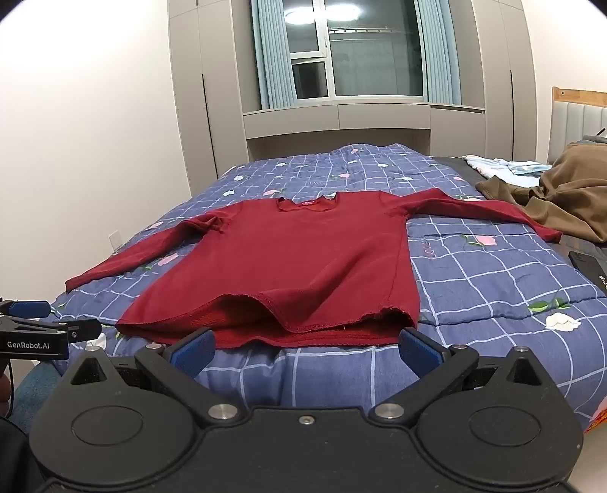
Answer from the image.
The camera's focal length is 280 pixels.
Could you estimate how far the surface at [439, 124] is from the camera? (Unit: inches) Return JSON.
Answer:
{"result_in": 66.3}
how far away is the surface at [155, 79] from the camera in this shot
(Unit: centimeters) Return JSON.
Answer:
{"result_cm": 147.9}
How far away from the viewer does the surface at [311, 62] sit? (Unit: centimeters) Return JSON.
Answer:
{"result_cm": 209.8}
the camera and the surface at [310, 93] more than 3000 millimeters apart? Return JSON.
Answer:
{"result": false}
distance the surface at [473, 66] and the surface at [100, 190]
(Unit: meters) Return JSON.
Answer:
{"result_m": 2.661}
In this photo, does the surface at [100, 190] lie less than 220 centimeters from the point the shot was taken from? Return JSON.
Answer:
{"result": true}
